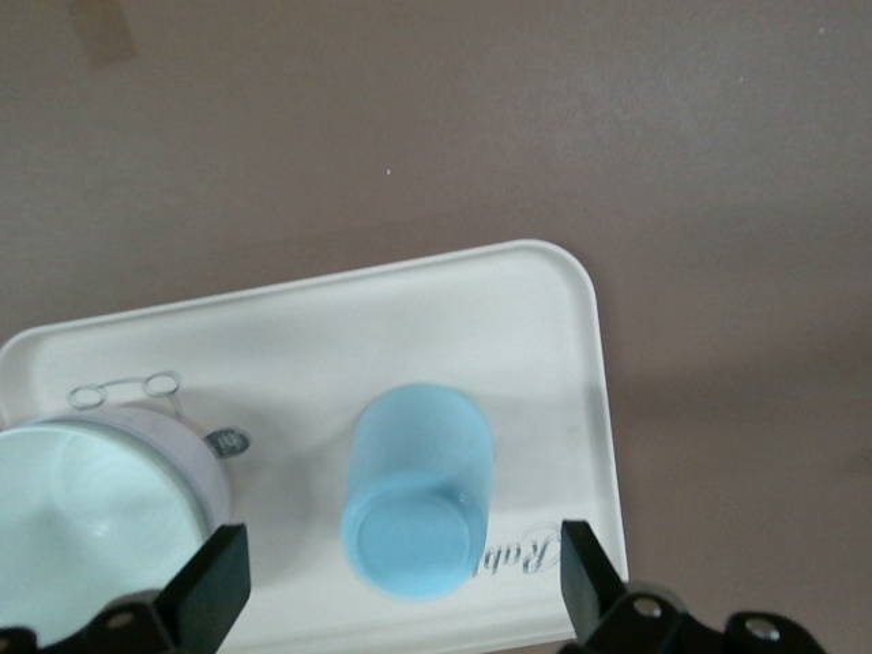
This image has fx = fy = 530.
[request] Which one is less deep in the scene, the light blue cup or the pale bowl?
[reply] Pretty sure it's the light blue cup.
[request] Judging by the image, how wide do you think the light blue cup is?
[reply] roughly 5.8 centimetres
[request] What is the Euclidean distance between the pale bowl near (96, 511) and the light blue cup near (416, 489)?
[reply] It's about 19.0 centimetres.
